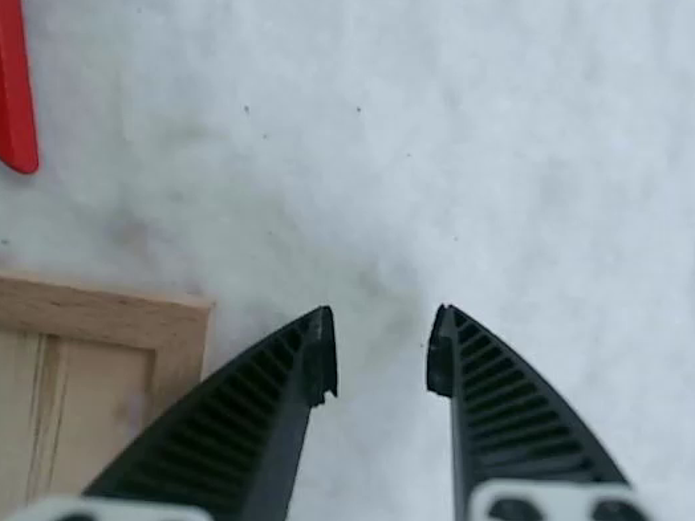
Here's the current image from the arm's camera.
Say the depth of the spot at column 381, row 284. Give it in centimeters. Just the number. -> 13
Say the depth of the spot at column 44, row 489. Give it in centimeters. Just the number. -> 14
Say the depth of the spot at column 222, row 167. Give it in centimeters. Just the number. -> 13
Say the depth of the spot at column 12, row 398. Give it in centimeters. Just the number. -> 13
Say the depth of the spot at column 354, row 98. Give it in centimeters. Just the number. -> 13
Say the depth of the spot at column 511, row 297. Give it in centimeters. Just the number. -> 13
